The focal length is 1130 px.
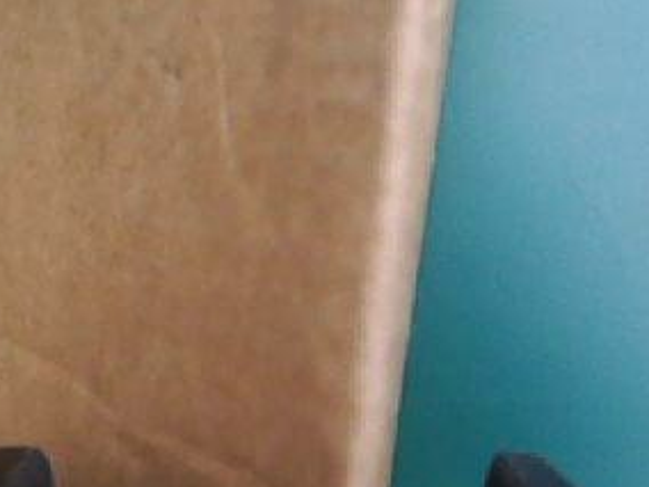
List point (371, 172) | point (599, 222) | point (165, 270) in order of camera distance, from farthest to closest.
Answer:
point (599, 222)
point (165, 270)
point (371, 172)

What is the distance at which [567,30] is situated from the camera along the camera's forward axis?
19.0 cm

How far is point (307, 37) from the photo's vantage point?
99 mm

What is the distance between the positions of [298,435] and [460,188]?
103 millimetres

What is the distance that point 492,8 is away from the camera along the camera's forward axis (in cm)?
19.1

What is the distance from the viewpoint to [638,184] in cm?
18.8

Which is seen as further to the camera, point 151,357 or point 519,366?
point 519,366

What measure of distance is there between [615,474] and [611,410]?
0.034 feet

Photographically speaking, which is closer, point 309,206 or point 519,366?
point 309,206

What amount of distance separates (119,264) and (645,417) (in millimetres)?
101

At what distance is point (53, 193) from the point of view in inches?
5.77

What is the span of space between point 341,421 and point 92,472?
0.047 meters

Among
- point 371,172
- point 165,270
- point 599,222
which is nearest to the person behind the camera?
point 371,172

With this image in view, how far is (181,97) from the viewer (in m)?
0.117

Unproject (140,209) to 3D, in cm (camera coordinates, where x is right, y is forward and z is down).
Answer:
(-2.0, 12.3, -0.4)

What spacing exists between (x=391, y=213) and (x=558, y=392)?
10.9 centimetres

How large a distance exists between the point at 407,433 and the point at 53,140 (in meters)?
0.081

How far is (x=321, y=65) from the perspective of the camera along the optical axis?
9.6 cm

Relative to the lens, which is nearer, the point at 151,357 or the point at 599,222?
the point at 151,357

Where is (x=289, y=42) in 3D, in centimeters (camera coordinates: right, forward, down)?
(-0.3, 10.1, -1.8)

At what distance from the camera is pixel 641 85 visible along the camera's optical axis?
0.618ft

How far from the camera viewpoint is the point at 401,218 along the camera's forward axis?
0.296 ft

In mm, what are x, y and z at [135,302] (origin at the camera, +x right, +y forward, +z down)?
(-20, 121, 6)
